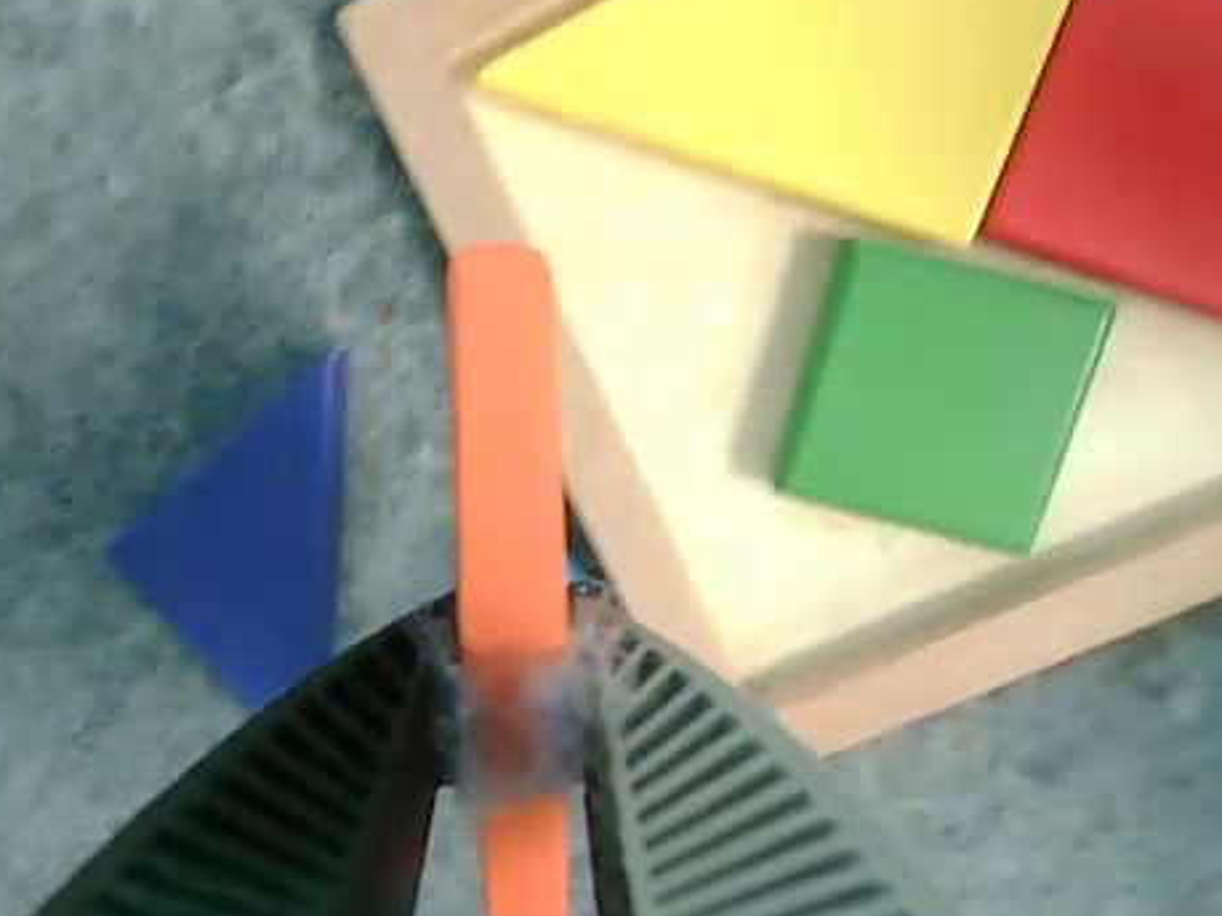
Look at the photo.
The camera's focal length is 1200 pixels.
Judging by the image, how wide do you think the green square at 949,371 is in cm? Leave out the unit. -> 3
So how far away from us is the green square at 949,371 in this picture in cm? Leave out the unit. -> 16
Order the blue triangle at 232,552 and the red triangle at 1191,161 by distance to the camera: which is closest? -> red triangle
